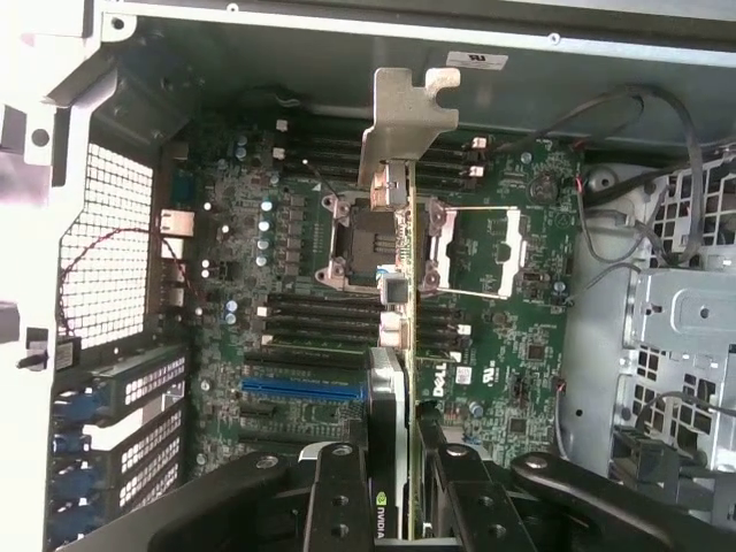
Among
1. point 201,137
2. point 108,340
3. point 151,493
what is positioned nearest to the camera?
point 108,340

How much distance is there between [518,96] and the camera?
272mm

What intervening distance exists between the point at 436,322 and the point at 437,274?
37mm

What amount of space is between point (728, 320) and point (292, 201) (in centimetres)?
29.2

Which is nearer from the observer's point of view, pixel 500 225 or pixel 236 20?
pixel 236 20

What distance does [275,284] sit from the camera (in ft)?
1.14

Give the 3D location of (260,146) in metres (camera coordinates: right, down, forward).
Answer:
(-0.080, -0.102, 0.342)

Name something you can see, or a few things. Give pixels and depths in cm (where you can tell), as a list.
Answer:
- motherboard (516, 345): 34.8 cm
- gpu (397, 286)

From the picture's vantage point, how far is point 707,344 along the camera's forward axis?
268 mm

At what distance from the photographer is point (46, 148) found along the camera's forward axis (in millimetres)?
210

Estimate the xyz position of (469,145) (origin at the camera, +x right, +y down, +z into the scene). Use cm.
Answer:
(7.5, -9.9, 32.9)

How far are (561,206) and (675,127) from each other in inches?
3.38

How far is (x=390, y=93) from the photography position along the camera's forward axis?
127 millimetres

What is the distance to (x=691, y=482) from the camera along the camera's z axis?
0.28m

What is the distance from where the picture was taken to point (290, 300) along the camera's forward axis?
34.4 centimetres

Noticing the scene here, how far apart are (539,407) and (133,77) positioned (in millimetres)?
344

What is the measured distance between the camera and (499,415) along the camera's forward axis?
35.0 cm
